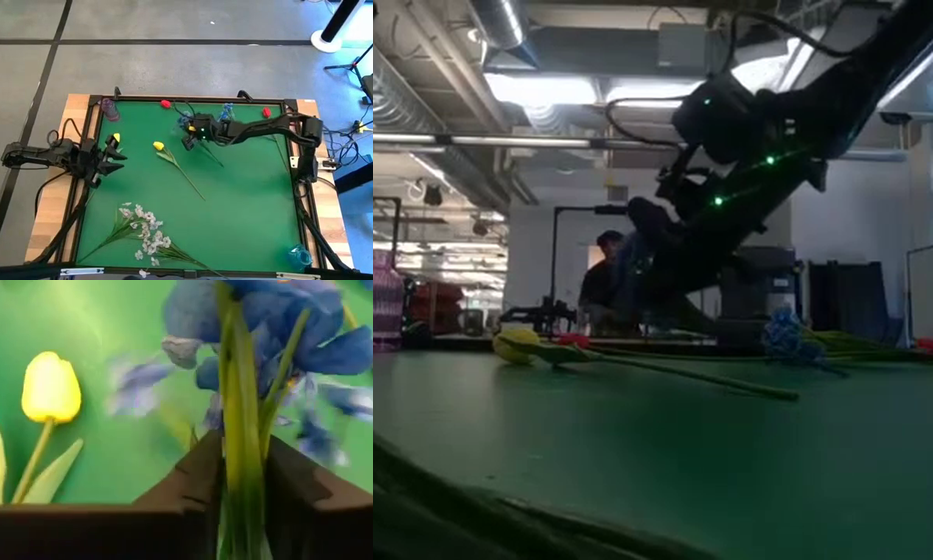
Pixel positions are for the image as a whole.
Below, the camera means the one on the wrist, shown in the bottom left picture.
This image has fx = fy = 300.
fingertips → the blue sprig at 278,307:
51 mm
